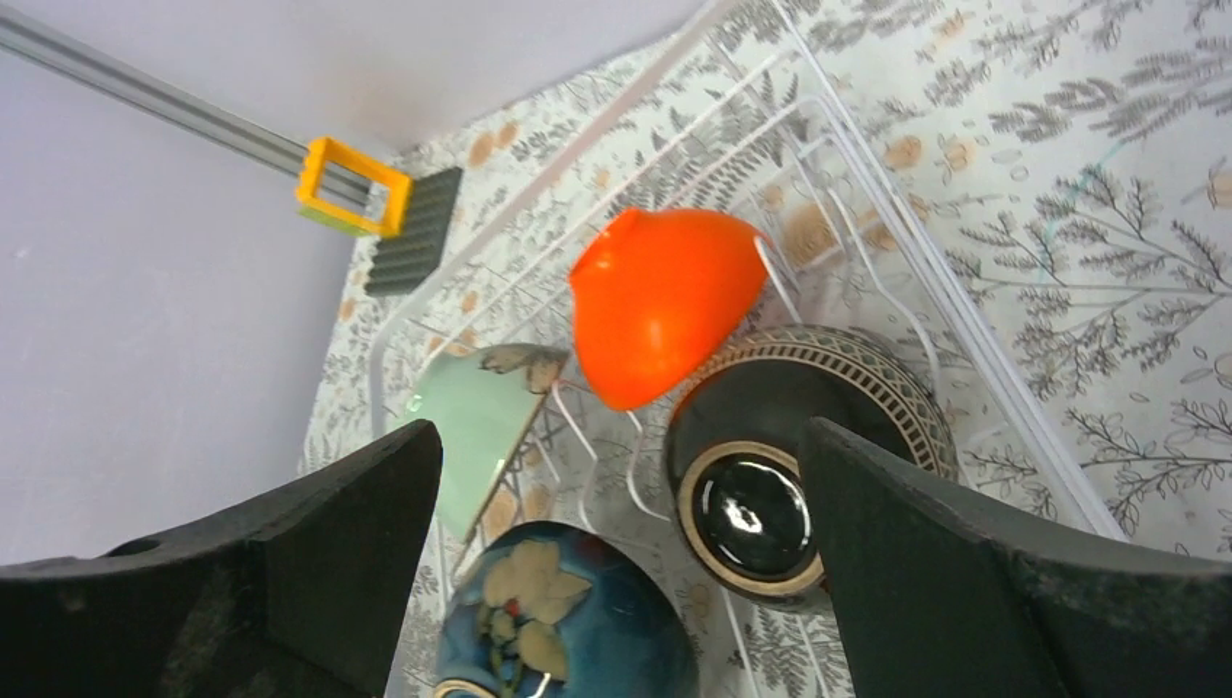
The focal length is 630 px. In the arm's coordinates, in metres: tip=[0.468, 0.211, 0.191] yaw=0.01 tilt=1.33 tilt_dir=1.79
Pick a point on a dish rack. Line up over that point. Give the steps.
Dish rack: at (862, 277)
Going straight down, the gripper lands at: (768, 476)
Offset right in the image ~ 0.003 m
Offset up in the image ~ 0.116 m
Image right, in the arm's axes = (cos(yaw), sin(yaw)) = (cos(0.01), sin(0.01)) = (1.000, 0.010)
Image up, in the arm's axes = (-sin(yaw), cos(yaw)) = (-0.010, 1.000)
Move = offset right * image right + offset up * image up = 0.003 * (1.000, 0.010) + 0.116 * (-0.010, 1.000) = (0.002, 0.116) m
Target = tip + move = (0.468, 0.211) + (0.002, 0.116) = (0.470, 0.327) m
Length of the move = sqrt(0.002**2 + 0.116**2) = 0.116 m
Lined up before moving (within 0.02 m)? 0.116 >= 0.02, so no
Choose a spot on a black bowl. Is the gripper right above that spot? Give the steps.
Black bowl: at (798, 371)
Going straight down, the gripper lands at: (768, 476)
Offset right in the image ~ 0.009 m
Offset up in the image ~ 0.036 m
Image right, in the arm's axes = (cos(yaw), sin(yaw)) = (cos(0.01), sin(0.01)) = (1.000, 0.010)
Image up, in the arm's axes = (-sin(yaw), cos(yaw)) = (-0.010, 1.000)
Move = offset right * image right + offset up * image up = 0.009 * (1.000, 0.010) + 0.036 * (-0.010, 1.000) = (0.009, 0.036) m
Target = tip + move = (0.468, 0.211) + (0.009, 0.036) = (0.477, 0.247) m
Length of the move = sqrt(0.009**2 + 0.036**2) = 0.037 m
Lined up (within 0.02 m)? 0.037 >= 0.02, so no
